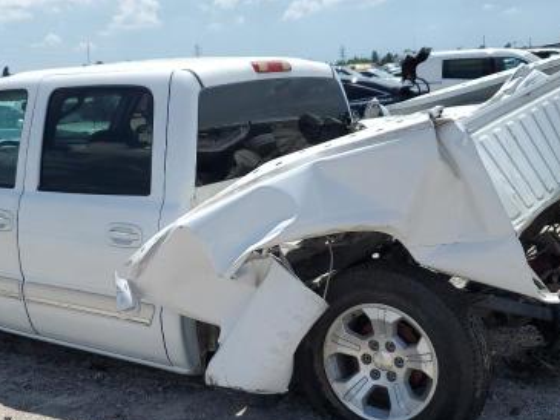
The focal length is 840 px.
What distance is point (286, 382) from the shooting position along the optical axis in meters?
3.79

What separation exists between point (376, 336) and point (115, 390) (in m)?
1.72

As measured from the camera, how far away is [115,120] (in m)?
4.38

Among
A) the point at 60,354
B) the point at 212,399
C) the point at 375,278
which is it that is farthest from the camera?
the point at 60,354

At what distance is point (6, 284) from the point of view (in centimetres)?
484

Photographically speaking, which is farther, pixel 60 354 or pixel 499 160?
pixel 60 354

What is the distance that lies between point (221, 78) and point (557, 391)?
2371 millimetres

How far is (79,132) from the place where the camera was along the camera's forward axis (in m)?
4.54

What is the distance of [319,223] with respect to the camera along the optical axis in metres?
3.53

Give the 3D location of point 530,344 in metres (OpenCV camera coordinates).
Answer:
(1.50, 0.80, 5.03)

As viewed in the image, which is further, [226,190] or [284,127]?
[284,127]

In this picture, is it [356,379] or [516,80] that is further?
[516,80]

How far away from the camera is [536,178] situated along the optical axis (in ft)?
14.2

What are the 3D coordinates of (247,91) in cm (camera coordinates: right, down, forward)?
(-17, -63, 448)

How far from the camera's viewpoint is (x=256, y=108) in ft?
14.8

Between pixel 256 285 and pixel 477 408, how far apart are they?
112 cm

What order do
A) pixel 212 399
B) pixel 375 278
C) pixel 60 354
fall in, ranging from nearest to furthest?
pixel 375 278 → pixel 212 399 → pixel 60 354

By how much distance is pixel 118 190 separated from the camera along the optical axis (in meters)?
4.30

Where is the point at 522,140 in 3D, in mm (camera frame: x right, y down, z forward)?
(1229, -353, 4304)

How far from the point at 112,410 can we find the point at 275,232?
163cm

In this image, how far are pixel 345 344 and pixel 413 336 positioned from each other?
0.33 metres

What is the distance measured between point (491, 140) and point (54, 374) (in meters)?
2.91

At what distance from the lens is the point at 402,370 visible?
382cm
